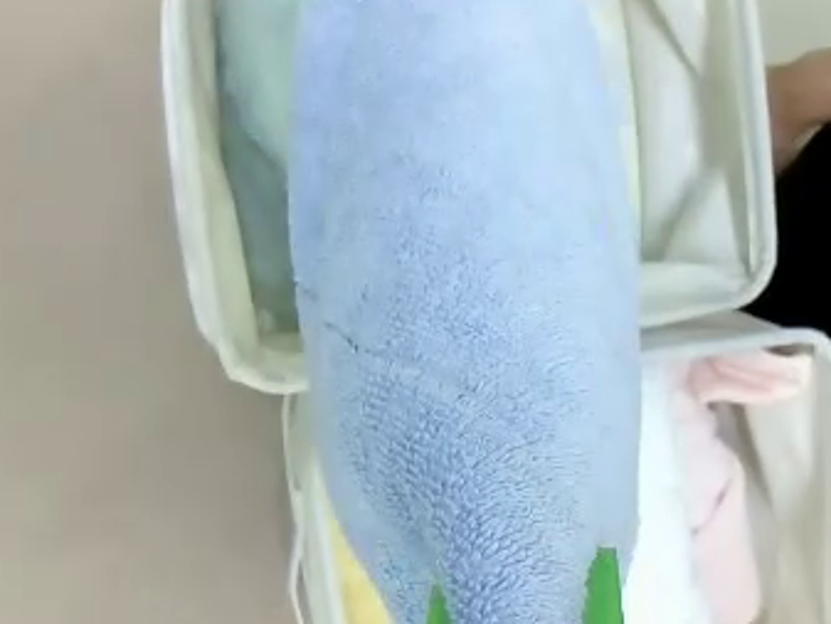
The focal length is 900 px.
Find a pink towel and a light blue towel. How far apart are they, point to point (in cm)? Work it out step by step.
Pink towel: pixel (733, 383), depth ≈ 48.7 cm
Light blue towel: pixel (464, 326), depth ≈ 15.3 cm
Offset across the image ≈ 12.3 cm
Depth offset = 48.7 - 15.3 = 33.4 cm
Total distance = √(offset across the image² + depth offset²) = √(12.3² + 33.4²) = 35.6 cm
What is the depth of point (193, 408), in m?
0.47
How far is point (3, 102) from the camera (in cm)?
41.1
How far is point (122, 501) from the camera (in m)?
0.46
